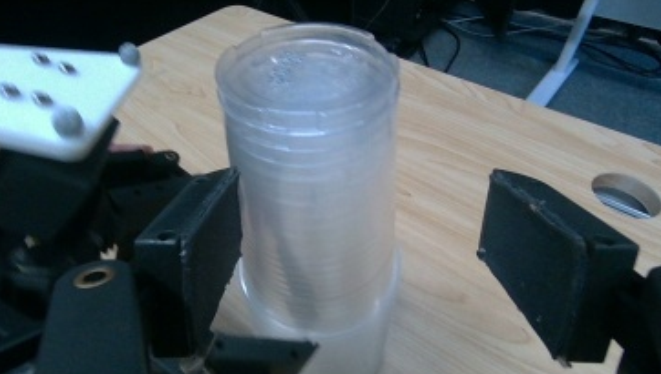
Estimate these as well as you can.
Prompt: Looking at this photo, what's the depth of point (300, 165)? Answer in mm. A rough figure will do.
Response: 109 millimetres

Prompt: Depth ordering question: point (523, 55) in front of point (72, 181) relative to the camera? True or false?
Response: false

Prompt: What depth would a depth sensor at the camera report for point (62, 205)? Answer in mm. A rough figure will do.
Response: 108 millimetres

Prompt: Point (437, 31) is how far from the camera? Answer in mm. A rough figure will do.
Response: 1834 millimetres

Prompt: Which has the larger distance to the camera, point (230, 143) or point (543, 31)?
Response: point (543, 31)

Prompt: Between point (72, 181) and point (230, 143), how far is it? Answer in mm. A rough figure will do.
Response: 43 millimetres

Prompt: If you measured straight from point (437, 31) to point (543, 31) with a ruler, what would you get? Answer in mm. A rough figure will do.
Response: 478 millimetres

